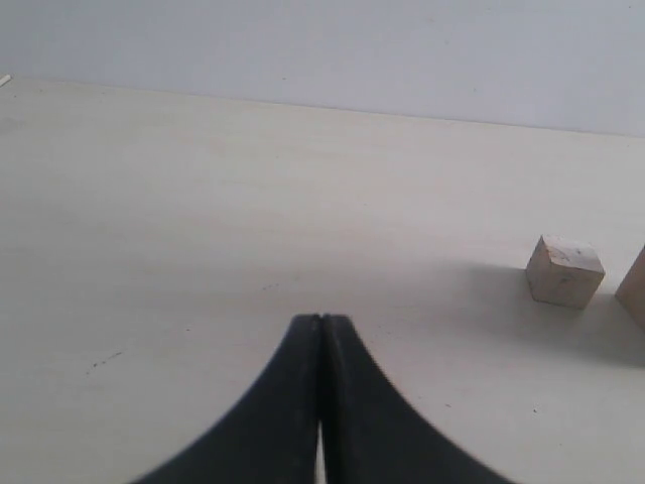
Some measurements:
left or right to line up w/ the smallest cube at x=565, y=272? Right
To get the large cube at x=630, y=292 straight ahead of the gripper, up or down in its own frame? Down
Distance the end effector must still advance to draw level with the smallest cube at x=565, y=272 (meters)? 0.240 meters
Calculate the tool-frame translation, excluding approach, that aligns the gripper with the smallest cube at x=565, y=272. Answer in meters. Right: 0.184 meters, down: 0.099 meters
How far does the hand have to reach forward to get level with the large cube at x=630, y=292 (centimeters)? 25.2 centimeters
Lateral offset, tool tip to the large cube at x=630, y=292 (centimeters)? Right: 24.4 centimeters
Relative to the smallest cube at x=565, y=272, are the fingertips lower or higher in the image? Lower
